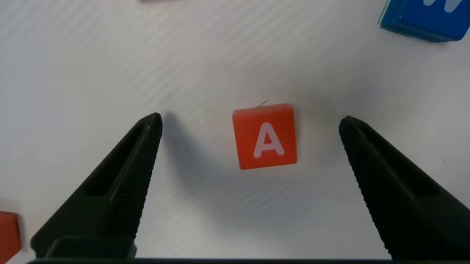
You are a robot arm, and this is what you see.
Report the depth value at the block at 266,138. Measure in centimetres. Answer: 11.8 cm.
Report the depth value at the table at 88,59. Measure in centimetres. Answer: 12.4 cm.
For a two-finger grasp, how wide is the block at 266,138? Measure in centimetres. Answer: 2.9 cm.
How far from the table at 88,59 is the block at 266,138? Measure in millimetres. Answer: 102 mm.
